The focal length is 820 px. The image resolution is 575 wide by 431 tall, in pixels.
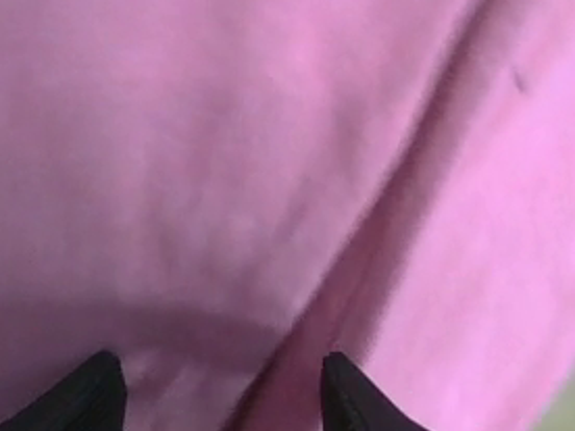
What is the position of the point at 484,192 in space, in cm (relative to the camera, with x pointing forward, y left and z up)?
(18.5, -4.4, 0.5)

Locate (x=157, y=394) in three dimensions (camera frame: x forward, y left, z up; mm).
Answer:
(155, 25, -35)

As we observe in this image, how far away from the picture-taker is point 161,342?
0.15m

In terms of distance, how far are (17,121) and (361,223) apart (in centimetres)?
7.5

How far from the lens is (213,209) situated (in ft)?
0.47

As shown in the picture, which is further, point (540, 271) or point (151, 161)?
point (540, 271)

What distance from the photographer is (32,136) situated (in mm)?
121

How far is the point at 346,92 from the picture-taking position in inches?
5.97

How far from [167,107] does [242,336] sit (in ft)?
0.17

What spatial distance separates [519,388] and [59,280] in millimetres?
148

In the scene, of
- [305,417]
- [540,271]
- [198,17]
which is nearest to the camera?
[198,17]

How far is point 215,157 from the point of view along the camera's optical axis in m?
0.14

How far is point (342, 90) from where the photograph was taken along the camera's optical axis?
15.1 centimetres

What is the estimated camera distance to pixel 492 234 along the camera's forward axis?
0.19 meters

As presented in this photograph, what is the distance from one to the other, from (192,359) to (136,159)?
44 millimetres

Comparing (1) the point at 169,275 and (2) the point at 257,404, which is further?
(2) the point at 257,404

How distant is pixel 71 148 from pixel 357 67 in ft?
0.18

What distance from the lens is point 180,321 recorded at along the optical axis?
0.492ft

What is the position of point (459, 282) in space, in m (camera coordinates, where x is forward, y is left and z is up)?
(0.192, -0.040, -0.016)

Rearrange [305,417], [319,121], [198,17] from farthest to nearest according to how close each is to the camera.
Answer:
[305,417], [319,121], [198,17]

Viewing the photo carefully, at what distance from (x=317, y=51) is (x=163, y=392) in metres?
0.07

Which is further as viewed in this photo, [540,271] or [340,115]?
[540,271]

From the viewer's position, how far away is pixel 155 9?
0.408ft
